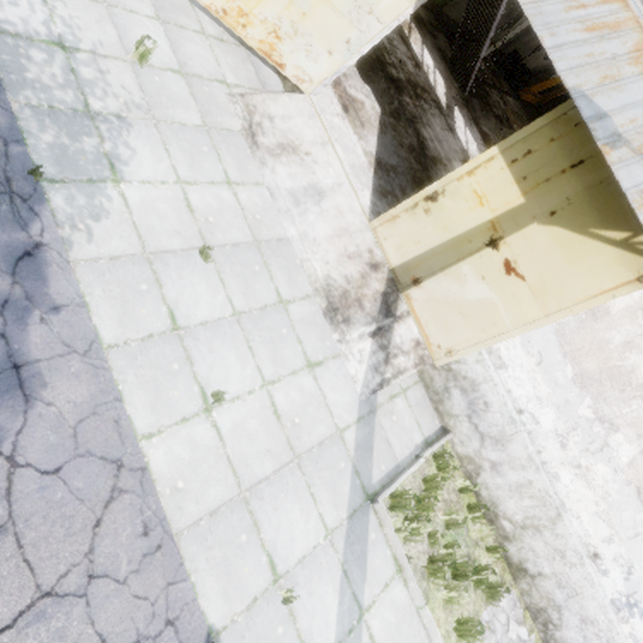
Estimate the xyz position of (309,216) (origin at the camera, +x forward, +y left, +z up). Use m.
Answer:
(9.19, 0.21, 1.81)

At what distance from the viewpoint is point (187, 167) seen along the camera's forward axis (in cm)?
761

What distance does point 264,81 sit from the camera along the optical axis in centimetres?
1008

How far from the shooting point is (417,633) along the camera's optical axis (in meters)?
7.58

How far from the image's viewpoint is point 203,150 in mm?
8000

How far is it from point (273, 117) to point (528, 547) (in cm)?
853

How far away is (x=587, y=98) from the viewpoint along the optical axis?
21.1ft

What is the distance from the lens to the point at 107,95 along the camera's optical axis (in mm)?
6973

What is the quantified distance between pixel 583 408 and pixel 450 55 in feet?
51.5

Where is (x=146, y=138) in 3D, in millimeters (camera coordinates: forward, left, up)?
(7221, 2384, 2517)

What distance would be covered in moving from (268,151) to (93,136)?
326cm

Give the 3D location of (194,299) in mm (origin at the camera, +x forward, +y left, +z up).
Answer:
(6813, 1595, 304)

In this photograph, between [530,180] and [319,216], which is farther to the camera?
[319,216]

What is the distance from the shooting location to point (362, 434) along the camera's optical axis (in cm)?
828

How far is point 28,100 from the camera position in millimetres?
6039

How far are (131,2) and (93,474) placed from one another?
23.0 ft

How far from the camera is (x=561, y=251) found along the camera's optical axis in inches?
327

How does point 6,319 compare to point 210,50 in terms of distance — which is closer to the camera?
point 6,319

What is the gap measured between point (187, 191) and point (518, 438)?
258 inches

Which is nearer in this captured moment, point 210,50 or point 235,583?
point 235,583

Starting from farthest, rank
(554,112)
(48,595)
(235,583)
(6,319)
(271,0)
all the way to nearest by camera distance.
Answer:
1. (271,0)
2. (554,112)
3. (235,583)
4. (6,319)
5. (48,595)

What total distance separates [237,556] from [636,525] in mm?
6133

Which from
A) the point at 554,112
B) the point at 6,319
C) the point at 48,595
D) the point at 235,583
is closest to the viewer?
the point at 48,595
